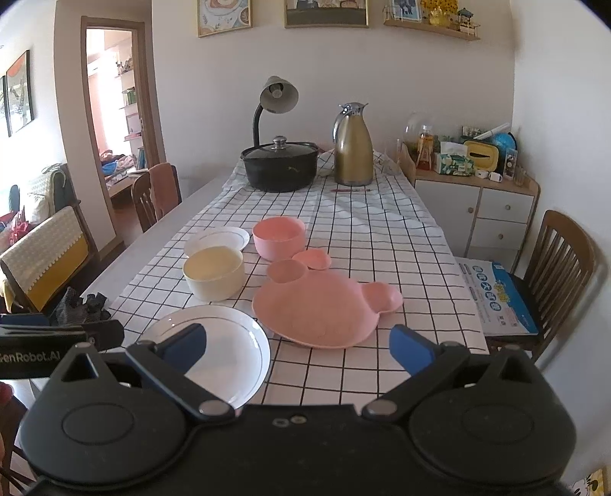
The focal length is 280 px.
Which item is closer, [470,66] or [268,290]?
[268,290]

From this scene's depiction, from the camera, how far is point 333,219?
741 millimetres

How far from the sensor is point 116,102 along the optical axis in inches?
103.05

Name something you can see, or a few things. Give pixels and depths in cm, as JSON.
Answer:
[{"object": "pink divided plate", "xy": [325, 305], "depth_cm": 46.0}]

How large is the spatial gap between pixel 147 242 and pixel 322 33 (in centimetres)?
114.4

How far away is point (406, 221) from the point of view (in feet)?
2.32

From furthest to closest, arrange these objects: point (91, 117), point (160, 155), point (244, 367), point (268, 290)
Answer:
1. point (160, 155)
2. point (91, 117)
3. point (268, 290)
4. point (244, 367)

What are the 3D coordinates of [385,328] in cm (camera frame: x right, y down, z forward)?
(13.1, 10.6, 41.6)

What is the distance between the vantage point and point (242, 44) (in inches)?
41.56

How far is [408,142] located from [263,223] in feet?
2.71

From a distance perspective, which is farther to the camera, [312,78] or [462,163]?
[312,78]

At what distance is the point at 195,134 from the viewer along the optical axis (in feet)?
4.42

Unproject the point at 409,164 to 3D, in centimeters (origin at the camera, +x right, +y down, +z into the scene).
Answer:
(42.2, -37.0, 100.3)

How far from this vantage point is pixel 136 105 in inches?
93.23

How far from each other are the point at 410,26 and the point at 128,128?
3323 millimetres

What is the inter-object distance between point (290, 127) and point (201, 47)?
649mm

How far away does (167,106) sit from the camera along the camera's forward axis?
4.181 feet

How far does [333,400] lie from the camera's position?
32.1cm
